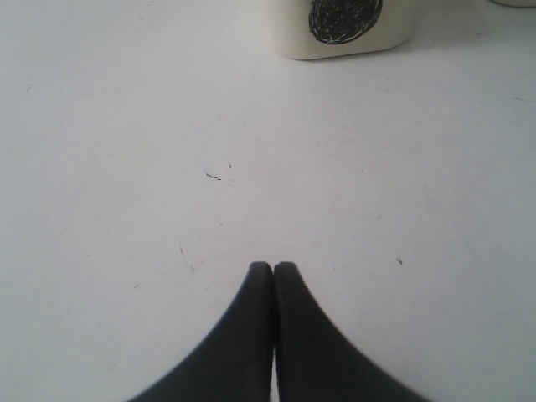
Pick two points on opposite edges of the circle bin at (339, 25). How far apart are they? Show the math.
Actual size ≈ 12.2 cm
Edge pixels: (270, 29), (412, 29)
Size in pixels = 412 - 270 = 142 px
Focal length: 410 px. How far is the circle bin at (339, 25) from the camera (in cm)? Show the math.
Depth = focal length · actual size / size in pixels = 410 · 12.2 / 142 = 35.2 cm
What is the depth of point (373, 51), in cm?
37.6
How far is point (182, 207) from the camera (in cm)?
30.3
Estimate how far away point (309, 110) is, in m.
0.353
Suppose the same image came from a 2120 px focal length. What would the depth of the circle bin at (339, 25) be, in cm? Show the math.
Depth = focal length · actual size / size in pixels = 2120 · 12.2 / 142 = 182.1 cm
